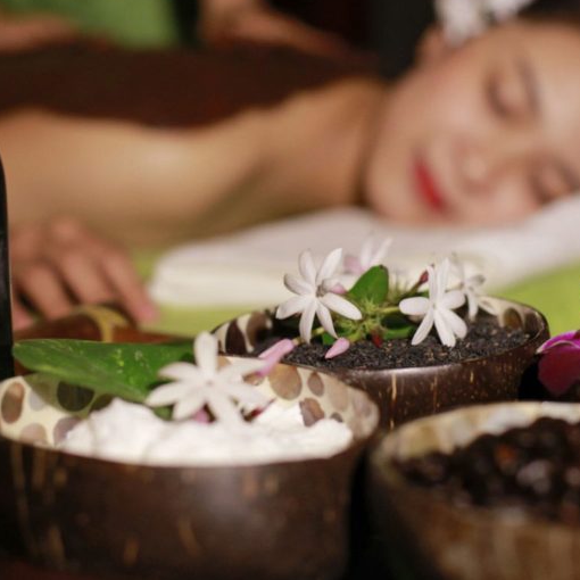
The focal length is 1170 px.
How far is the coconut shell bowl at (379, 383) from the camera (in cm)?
62.9
